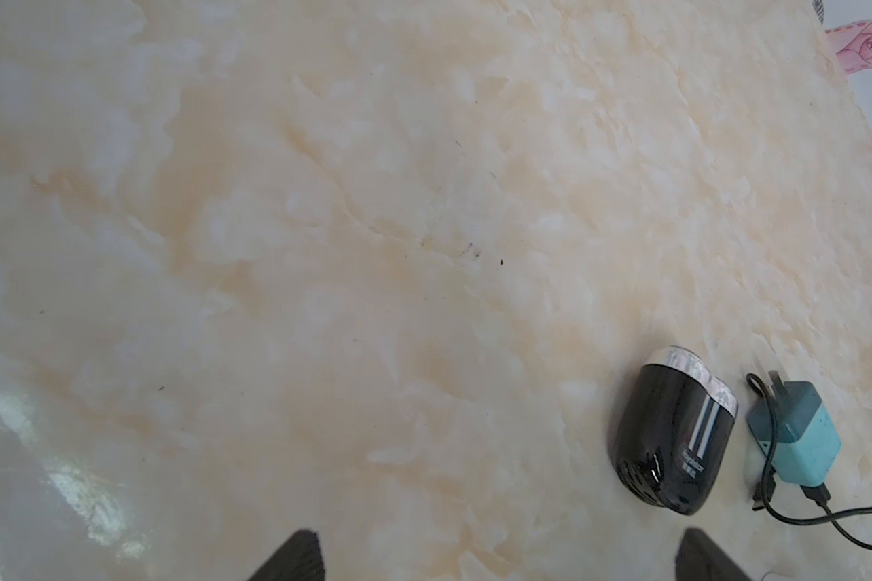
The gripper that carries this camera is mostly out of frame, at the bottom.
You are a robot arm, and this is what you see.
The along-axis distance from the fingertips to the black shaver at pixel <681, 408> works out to 11.0 cm.
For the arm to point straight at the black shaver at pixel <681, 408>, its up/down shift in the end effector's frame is 5.4 cm down.
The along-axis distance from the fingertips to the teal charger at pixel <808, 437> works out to 14.1 cm.
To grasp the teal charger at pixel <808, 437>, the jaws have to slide right.
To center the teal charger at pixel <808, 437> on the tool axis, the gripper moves 17.9 cm right and 10.0 cm down.
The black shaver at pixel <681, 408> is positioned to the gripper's right.
